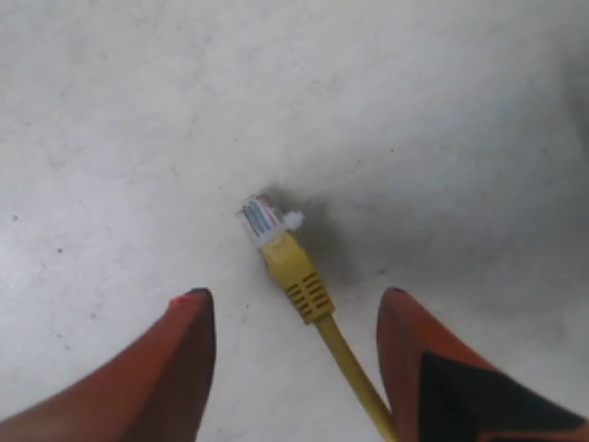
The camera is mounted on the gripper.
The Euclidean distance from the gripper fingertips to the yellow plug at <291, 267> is 15 millimeters.
